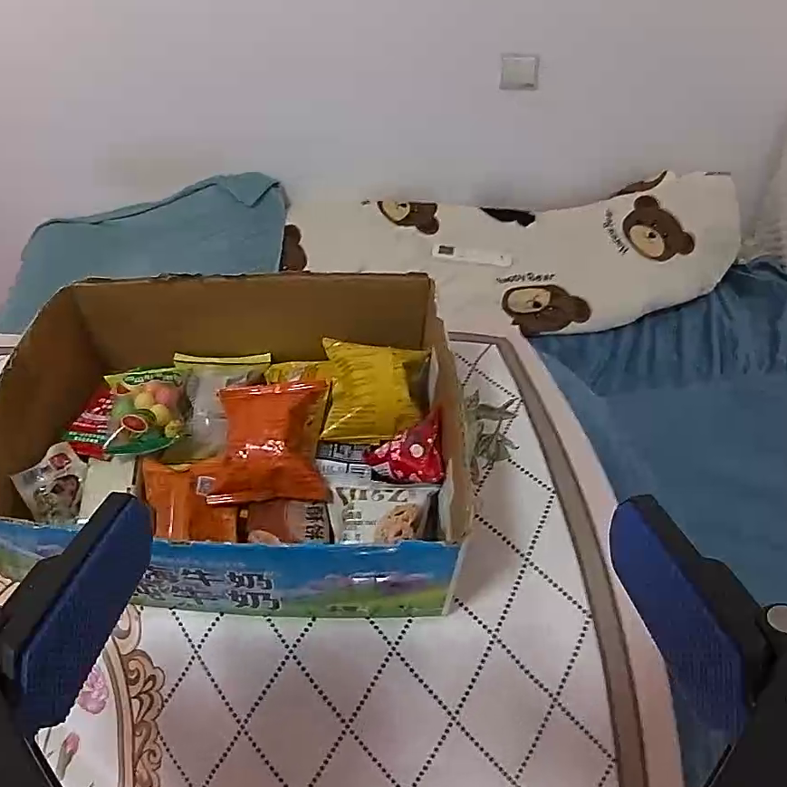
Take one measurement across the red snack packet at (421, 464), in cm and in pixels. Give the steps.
Physical span ≈ 4.4 cm
Endpoints: (400, 432), (434, 483)
Apparent span = √((434 - 400)² + (483 - 432)²) = 61 px
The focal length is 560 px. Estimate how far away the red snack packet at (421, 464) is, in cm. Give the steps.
Distance from the camera = focal length · physical span / apparent span = 560 · 4.4 / 61 = 40.4 cm
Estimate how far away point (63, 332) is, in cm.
44.9
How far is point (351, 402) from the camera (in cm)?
40.8
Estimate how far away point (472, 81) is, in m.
1.071
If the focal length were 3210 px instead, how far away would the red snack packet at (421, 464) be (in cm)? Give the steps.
Distance from the camera = focal length · physical span / apparent span = 3210 · 4.4 / 61 = 231.5 cm
